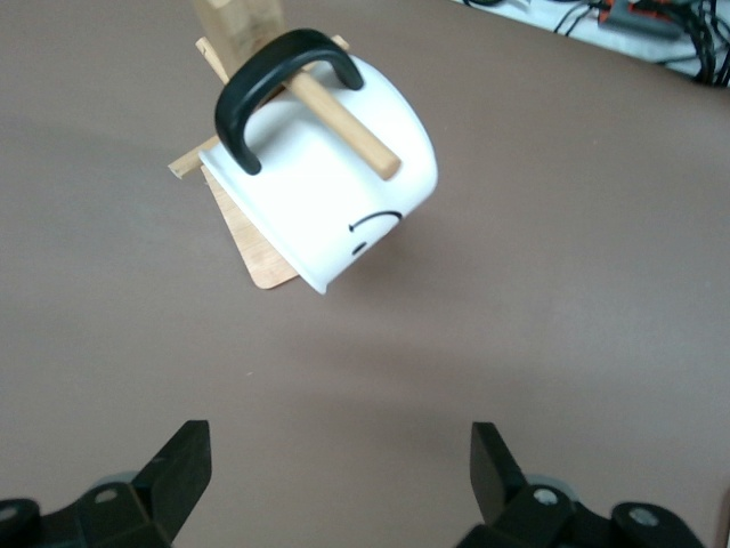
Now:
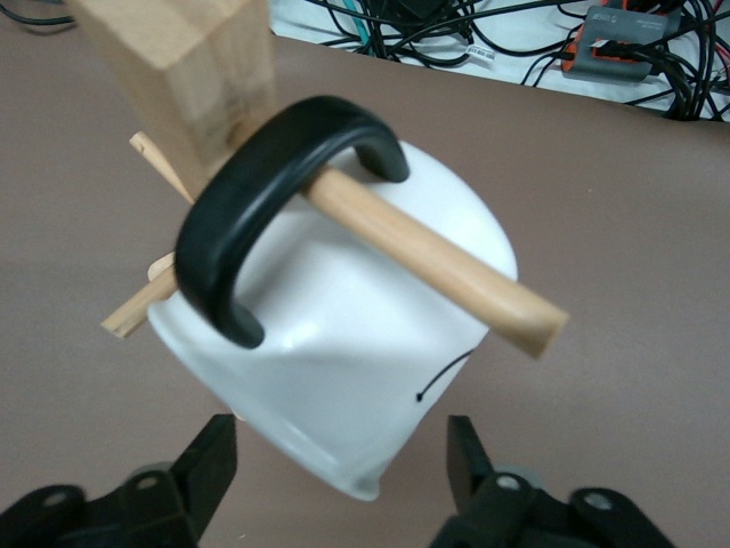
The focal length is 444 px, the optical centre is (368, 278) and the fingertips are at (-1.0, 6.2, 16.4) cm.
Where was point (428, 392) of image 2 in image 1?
[357, 228]
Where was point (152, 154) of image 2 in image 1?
[210, 56]
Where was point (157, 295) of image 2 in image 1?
[206, 147]
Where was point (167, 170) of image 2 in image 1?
[217, 65]
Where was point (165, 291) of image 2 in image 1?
[211, 145]
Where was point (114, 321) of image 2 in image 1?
[176, 165]
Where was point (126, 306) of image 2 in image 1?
[185, 156]
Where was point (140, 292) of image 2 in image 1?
[196, 148]
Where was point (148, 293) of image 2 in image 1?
[201, 147]
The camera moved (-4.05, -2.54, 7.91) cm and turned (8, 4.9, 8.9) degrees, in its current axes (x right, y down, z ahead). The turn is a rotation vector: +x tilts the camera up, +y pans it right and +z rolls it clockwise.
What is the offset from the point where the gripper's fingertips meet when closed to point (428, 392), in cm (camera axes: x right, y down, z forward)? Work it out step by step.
Match in image 1: (357, 228)
Lens distortion: small
Corrected for the turn = (357, 228) rotated by (-8, -4.9, -8.9) degrees = (316, 295)
Shift in x = 316 - 428 = -112 px
Pixels from centre = 316 - 368 = -52 px
Depth = (focal length · move right - pixels from centre · move ahead) / shift = (444 · (-4.05) - (-52) · 7.91) / (-112) = (-1798.2 - (-411.32)) / (-112) = -1386.88 / (-112) = 12.4 cm
Right of the camera = (x - centre x) · depth / focal length = (428 - 368) · 12.4 / 444 = 1.7 cm
Down from the camera = (y - centre y) · depth / focal length = (392 - 278) · 12.4 / 444 = 3.2 cm
From the fingertips = (right, down, depth) - fingertips = (1.7, 3.2, 12.4) - (-1.0, 6.2, 16.4) = (2.7, -3.0, -4.0) cm
Between the fingers? no
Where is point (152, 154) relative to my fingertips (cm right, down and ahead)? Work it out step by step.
Match in image 1: (210, 56)
Lens distortion: small
Corrected for the turn = (210, 56) rotated by (-8, -4.9, -8.9) degrees = (148, 151)
Shift in x = 148 - 152 = -4 px, too small to triangulate
Depth ≈ 20.2 cm
Right of the camera ≈ -10.0 cm
Down from the camera ≈ -5.7 cm
From the fingertips = (right, down, depth) - fingertips = (-10.0, -5.7, 20.2) - (-1.0, 6.2, 16.4) = (-9.0, -11.9, 3.8) cm
Between the fingers? no
